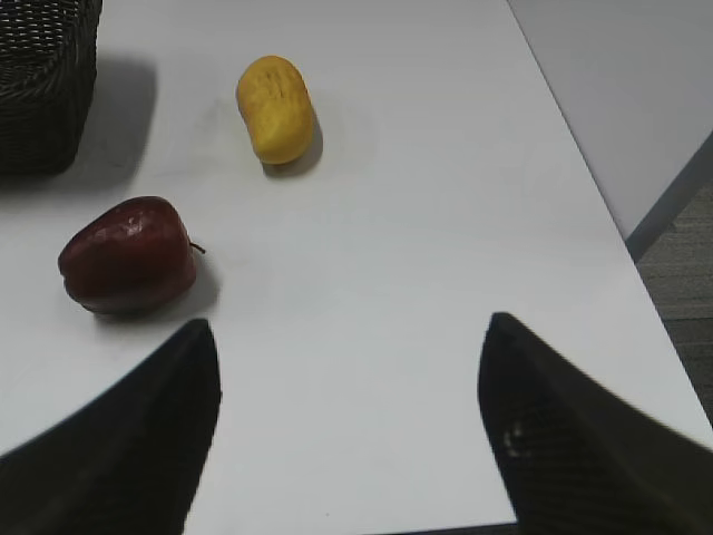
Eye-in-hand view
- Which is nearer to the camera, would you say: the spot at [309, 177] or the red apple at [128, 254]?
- the red apple at [128, 254]
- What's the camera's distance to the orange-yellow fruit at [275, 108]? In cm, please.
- around 46.3 cm
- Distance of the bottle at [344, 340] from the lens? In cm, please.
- not in frame
